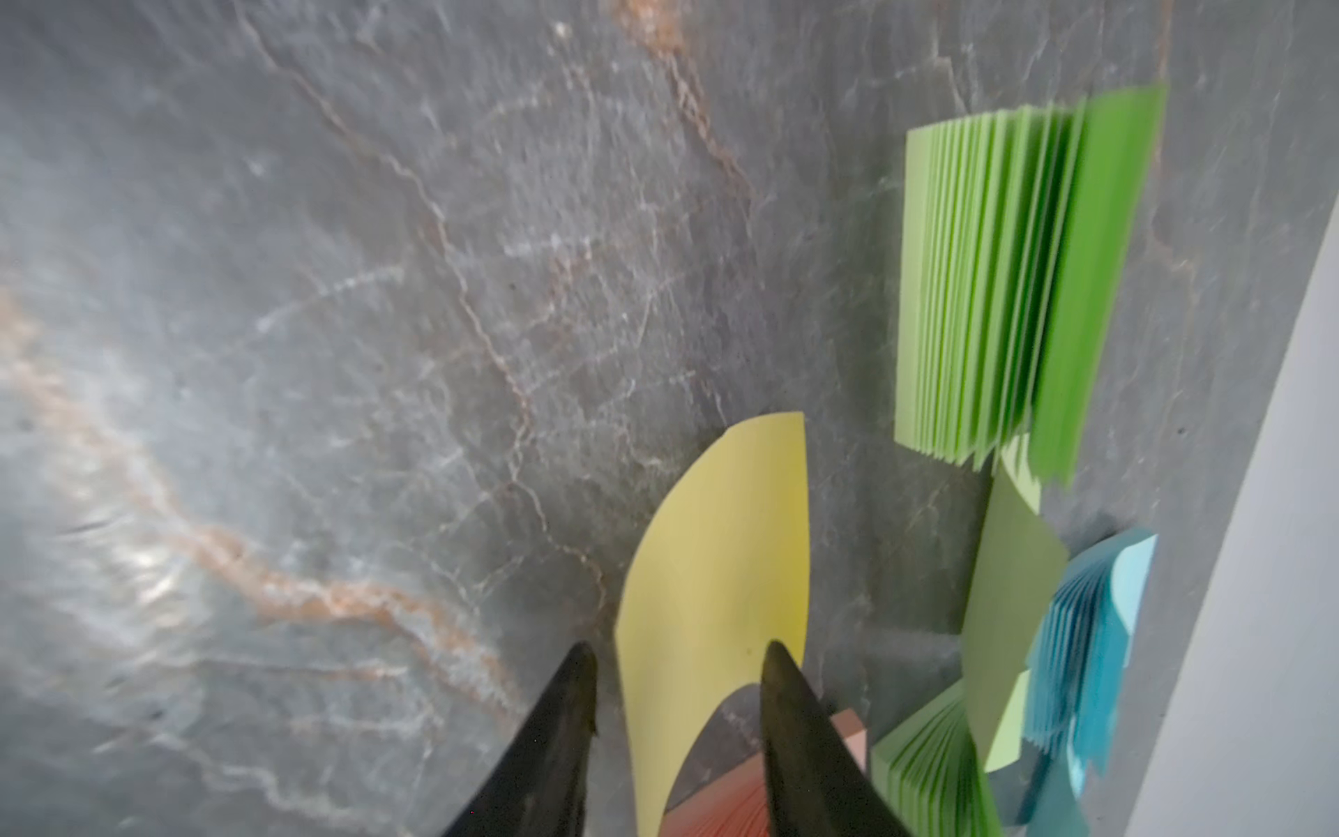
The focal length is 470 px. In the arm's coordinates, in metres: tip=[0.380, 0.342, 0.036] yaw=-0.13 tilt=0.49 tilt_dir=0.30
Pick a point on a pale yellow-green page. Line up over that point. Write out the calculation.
Pale yellow-green page: pixel (717, 579)
Spot straight below the gripper: (642, 615)
Error right in the picture ≈ 0.020 m
Error up in the picture ≈ 0.004 m
Picture right, in the arm's axes = (cos(yaw), sin(yaw)) = (cos(-0.13), sin(-0.13)) = (0.992, -0.130)
Picture up, in the arm's axes = (-sin(yaw), cos(yaw)) = (0.130, 0.992)
Move = error right × picture right + error up × picture up = 0.020 × (0.992, -0.130) + 0.004 × (0.130, 0.992) = (0.020, 0.001) m
Target = tip + move = (0.380, 0.342) + (0.020, 0.001) = (0.400, 0.343) m
Distance to move = √(0.020² + 0.001²) = 0.02002 m
Already lined up (within 0.02 m)? 0.02002 ≥ 0.02, so no
